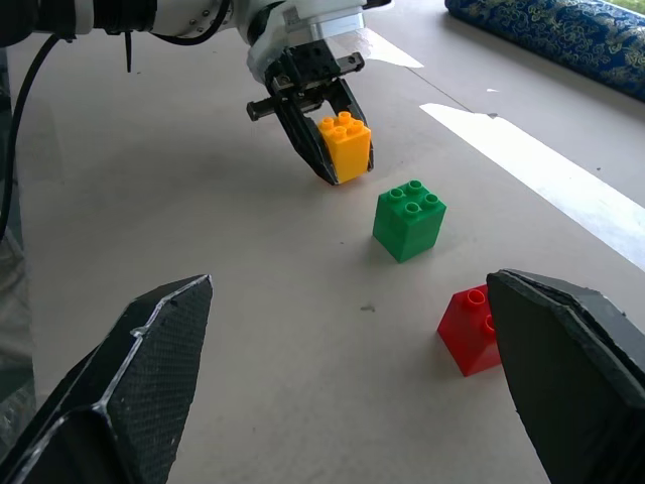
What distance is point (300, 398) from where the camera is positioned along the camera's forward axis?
197 millimetres

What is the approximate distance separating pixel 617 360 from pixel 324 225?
0.723ft

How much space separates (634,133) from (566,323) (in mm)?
385

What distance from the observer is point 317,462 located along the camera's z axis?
17.8 cm

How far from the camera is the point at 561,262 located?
25.3cm

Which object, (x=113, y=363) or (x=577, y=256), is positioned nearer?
(x=113, y=363)

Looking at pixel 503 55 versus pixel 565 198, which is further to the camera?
pixel 503 55

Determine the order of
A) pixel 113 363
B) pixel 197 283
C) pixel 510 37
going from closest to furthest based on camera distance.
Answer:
pixel 113 363 < pixel 197 283 < pixel 510 37

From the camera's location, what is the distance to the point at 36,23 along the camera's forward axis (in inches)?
9.24

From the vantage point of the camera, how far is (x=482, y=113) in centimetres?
37.3

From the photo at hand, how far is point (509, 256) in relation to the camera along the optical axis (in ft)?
0.84

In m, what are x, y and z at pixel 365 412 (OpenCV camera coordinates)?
(0.024, 0.084, 0.193)

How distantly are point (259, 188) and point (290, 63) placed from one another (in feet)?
0.30

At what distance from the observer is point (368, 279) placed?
24.6cm

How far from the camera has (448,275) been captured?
247mm

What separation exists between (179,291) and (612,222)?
308 millimetres

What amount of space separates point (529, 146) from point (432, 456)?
27.2cm

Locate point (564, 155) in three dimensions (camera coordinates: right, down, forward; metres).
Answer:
(0.208, -0.072, 0.329)

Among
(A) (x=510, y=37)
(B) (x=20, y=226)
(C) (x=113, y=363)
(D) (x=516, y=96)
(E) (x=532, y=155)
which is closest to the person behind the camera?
(C) (x=113, y=363)

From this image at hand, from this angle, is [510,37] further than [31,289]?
Yes

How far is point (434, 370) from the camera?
207 mm

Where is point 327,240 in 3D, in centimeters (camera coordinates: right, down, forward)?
(0.7, -0.1, 26.6)

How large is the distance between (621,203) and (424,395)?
221 mm
